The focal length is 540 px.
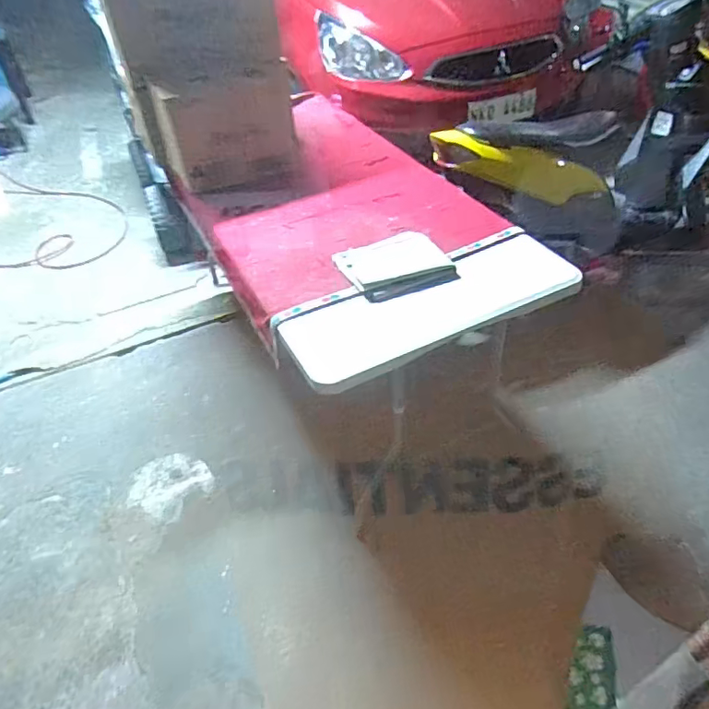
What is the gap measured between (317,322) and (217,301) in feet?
4.350

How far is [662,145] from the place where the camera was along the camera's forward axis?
2.227m

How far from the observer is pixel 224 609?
143.8 centimetres

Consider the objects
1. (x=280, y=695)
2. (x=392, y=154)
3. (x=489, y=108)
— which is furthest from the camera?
(x=489, y=108)

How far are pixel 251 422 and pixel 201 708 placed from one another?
83.6cm

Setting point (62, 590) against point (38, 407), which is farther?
point (38, 407)

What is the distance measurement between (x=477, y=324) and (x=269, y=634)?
95.6 cm

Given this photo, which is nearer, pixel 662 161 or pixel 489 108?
pixel 662 161

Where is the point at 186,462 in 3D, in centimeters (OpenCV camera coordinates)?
(-55.8, 35.9, 180.0)

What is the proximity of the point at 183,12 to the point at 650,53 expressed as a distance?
1.698 metres

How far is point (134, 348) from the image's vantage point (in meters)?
2.260

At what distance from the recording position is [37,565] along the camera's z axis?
156.1 centimetres

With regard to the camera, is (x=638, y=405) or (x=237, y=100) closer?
(x=237, y=100)

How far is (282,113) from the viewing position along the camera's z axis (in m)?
1.683

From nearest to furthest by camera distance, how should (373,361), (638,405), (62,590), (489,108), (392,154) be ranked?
(373,361) → (62,590) → (392,154) → (638,405) → (489,108)

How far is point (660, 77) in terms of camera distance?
210.2cm

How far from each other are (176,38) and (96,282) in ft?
4.707

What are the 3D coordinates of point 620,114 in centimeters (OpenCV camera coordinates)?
(110.9, -99.7, 225.2)

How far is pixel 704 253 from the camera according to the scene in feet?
7.531

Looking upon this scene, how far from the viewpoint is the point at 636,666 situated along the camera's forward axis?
1.592 meters

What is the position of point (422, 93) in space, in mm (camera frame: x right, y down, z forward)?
(321, -1225, 2544)

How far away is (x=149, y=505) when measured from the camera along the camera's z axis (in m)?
1.683

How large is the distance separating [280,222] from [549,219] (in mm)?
1305
